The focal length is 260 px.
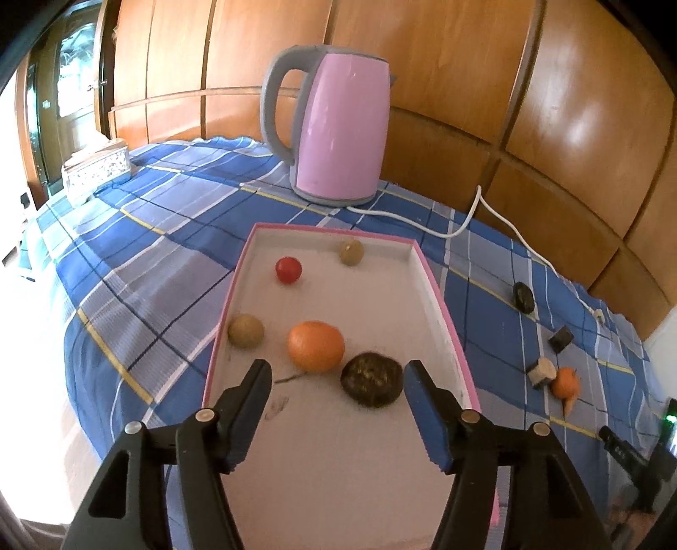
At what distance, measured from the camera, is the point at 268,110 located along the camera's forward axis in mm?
279

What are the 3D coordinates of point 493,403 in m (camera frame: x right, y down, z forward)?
(0.150, 0.104, 0.201)

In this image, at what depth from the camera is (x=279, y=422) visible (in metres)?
0.16

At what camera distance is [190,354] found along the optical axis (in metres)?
0.18

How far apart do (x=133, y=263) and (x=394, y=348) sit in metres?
0.31

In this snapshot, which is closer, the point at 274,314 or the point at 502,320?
the point at 274,314

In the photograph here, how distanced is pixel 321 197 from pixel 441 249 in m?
0.19

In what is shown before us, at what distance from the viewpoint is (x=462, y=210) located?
474 mm

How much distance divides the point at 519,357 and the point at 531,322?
0.283 feet

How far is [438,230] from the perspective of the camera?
391mm

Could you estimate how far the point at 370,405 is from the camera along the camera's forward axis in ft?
0.56

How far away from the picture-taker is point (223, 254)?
27.6 centimetres

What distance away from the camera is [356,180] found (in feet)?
1.17

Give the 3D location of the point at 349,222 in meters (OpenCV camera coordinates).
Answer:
(0.018, -0.101, 0.354)

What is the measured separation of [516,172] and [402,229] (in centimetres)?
29.0

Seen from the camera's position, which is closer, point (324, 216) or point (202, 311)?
point (202, 311)

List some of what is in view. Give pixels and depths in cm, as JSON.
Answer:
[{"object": "pink-rimmed tray", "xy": [436, 296], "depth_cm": 24.1}, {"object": "pink electric kettle", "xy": [338, 131], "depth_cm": 30.3}, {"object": "dark rough-skinned fruit", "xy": [372, 379], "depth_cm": 17.3}, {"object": "tan fruit", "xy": [246, 331], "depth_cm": 18.9}, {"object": "small red fruit", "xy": [289, 270], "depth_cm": 24.7}, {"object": "orange", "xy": [316, 346], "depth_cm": 17.6}]

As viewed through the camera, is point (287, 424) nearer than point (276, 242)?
Yes
